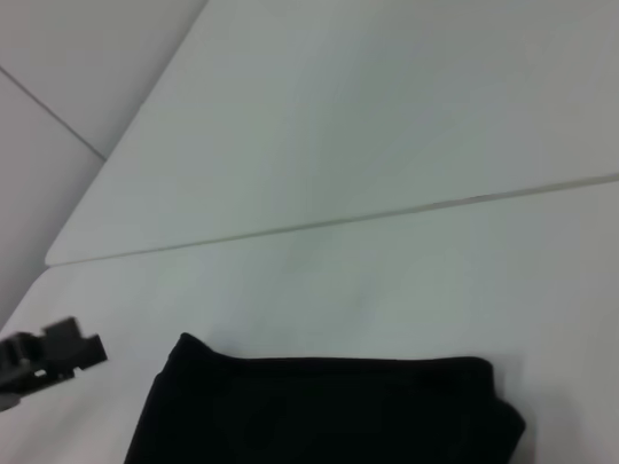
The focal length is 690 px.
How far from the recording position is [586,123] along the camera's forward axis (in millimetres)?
412

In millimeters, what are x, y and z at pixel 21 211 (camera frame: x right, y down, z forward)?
(-358, -26, 860)

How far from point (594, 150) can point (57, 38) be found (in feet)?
2.38

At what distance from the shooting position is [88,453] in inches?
20.37

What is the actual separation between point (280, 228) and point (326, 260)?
7.5 cm

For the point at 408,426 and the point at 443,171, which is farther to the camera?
the point at 443,171

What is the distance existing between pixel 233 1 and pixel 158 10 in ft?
0.37

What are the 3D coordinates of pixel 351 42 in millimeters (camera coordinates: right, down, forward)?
(40, -182, 672)

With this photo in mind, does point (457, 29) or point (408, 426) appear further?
point (457, 29)

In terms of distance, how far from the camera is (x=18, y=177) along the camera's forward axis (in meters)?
0.86

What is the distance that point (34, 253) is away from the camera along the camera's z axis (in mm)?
871

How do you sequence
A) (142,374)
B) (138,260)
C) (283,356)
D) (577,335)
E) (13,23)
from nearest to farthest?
(577,335), (283,356), (142,374), (138,260), (13,23)

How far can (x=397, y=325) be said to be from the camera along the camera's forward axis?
1.322 ft

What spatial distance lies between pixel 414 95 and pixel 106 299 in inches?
13.54

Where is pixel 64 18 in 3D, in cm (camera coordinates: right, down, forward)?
(-31.7, -27.7, 90.2)

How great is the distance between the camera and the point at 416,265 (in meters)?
0.42

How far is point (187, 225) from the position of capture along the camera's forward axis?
25.62 inches

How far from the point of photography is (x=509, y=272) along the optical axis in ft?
1.24

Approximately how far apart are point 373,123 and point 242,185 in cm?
14.2

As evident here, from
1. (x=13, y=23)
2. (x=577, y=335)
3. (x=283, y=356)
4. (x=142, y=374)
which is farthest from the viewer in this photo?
(x=13, y=23)

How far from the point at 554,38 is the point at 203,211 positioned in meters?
0.33

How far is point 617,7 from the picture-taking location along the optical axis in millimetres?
460

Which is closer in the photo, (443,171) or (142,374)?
(443,171)
